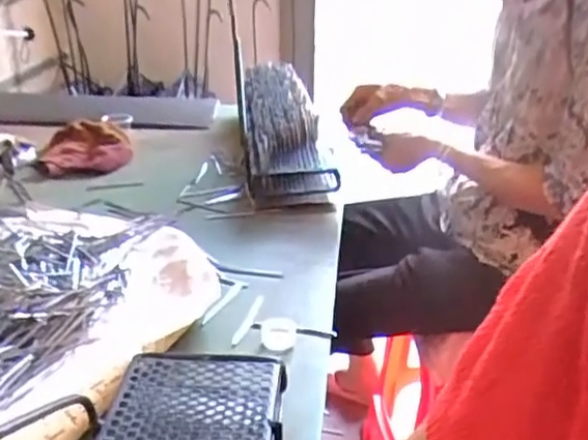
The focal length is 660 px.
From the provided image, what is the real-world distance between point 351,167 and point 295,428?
0.661 meters

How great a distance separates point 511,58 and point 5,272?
78.9cm

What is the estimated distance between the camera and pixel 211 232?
1046 millimetres

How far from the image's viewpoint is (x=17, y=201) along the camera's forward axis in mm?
1194

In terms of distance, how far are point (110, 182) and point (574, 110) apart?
2.641 feet

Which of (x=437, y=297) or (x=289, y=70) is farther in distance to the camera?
(x=289, y=70)

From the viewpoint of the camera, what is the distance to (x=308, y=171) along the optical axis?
3.741 feet

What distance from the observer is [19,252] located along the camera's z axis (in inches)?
35.12

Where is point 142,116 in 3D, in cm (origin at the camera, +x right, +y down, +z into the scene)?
(-36.4, -24.9, 158.3)

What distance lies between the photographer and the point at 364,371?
1538mm

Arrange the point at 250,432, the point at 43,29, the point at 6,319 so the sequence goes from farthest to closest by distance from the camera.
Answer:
the point at 43,29 → the point at 6,319 → the point at 250,432

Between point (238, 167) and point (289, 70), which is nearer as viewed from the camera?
point (238, 167)

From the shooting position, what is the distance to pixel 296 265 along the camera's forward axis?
0.935 meters

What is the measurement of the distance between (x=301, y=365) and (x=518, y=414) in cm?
48.0

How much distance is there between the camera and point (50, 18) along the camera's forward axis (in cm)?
228.4

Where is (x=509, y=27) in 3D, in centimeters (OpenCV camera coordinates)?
(33.2, -29.7, 103.3)

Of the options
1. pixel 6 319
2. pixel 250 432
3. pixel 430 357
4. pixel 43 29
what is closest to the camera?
pixel 250 432

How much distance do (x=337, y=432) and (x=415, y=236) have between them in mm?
533

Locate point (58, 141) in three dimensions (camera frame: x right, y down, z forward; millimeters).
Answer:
(-480, -160, 1335)

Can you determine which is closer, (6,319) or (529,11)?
(6,319)

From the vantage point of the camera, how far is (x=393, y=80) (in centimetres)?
111.3

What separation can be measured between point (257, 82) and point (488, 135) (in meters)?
0.546

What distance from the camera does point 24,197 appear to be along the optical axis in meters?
1.208
